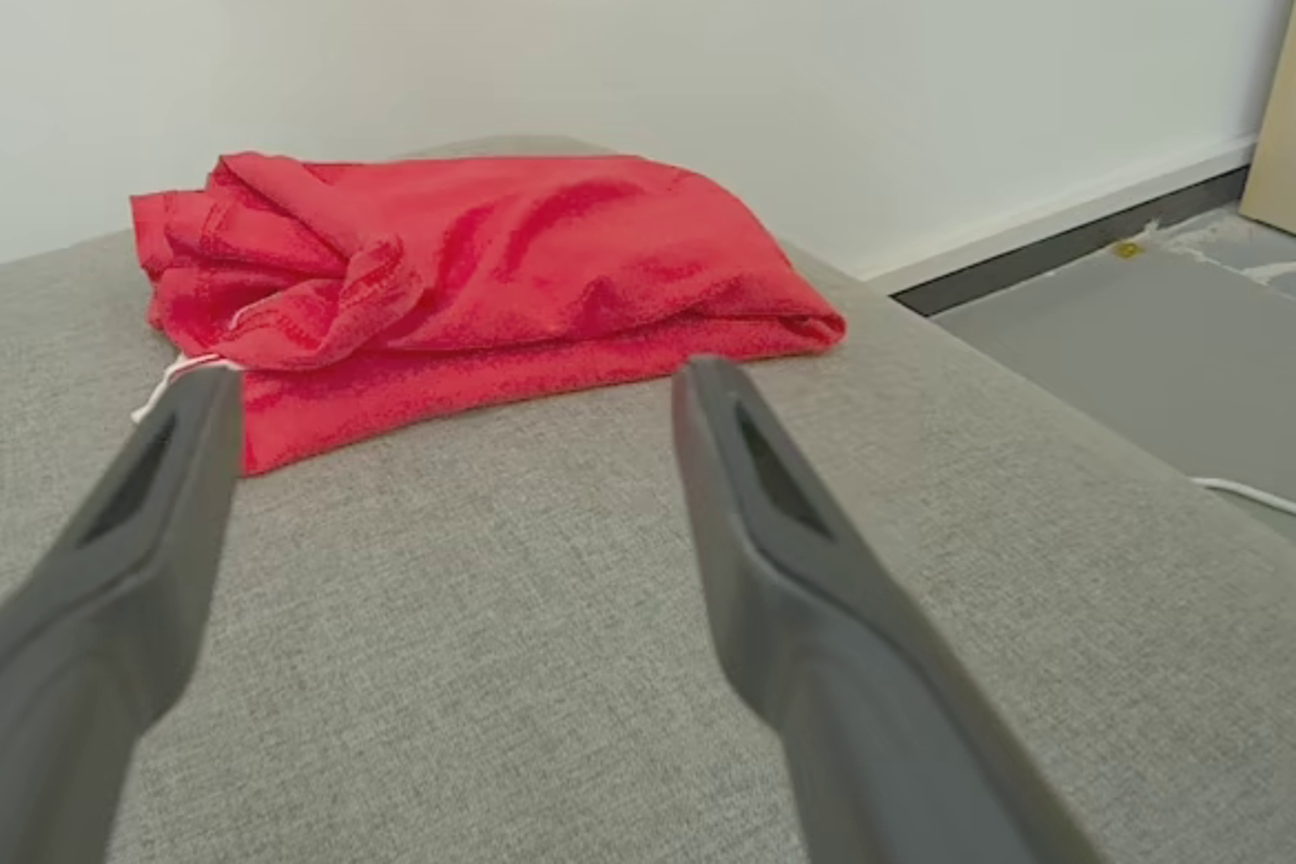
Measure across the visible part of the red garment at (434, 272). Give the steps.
Physical size ≈ 19.6 cm
Edges: (166, 331), (741, 206)
Size in pixels = √((741 − 166)² + (331 − 206)²) = 588 px
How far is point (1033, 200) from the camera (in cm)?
88.4
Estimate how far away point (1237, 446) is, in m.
0.706
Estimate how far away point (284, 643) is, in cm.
24.7
